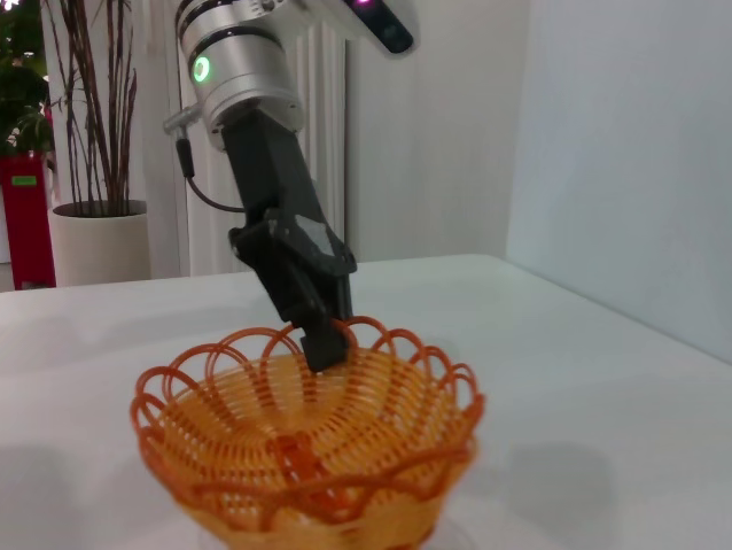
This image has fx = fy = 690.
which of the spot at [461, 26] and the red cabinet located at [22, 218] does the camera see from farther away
The red cabinet located at [22, 218].
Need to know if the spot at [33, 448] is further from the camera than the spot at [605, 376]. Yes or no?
No
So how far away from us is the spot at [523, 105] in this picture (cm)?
The spot at [523, 105] sits about 83.8 cm away.
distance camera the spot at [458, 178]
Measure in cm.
Somewhere near 114.1 cm.
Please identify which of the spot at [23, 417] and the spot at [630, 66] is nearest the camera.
Should be the spot at [23, 417].
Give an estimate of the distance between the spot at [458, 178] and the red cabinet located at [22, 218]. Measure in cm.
Roughly 217.4 cm.
